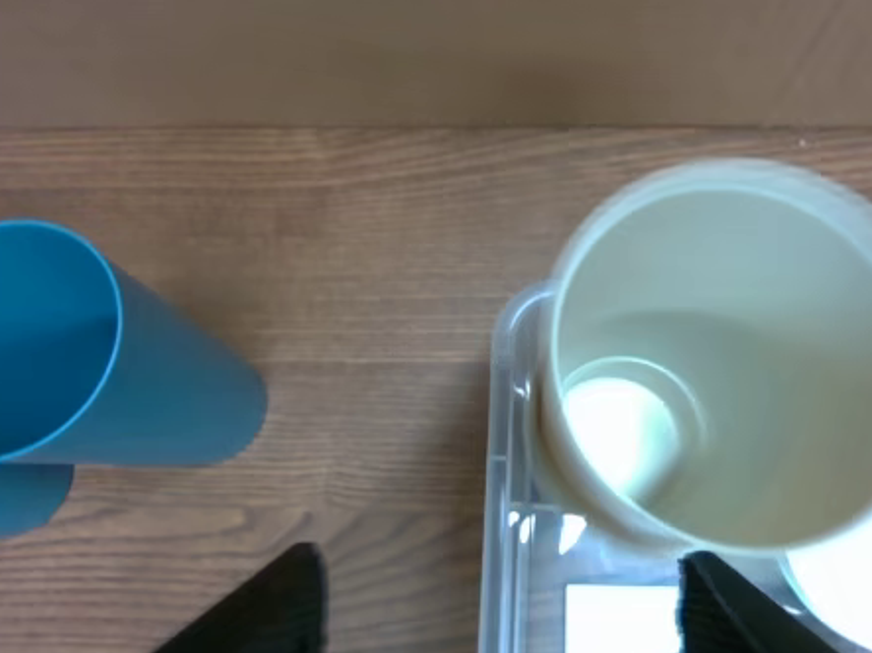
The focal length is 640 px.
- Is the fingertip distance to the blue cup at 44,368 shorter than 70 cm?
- Yes.
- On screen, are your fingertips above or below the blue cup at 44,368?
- Below.
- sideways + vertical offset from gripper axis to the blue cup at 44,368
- Left 22.2 cm, down 7.0 cm.
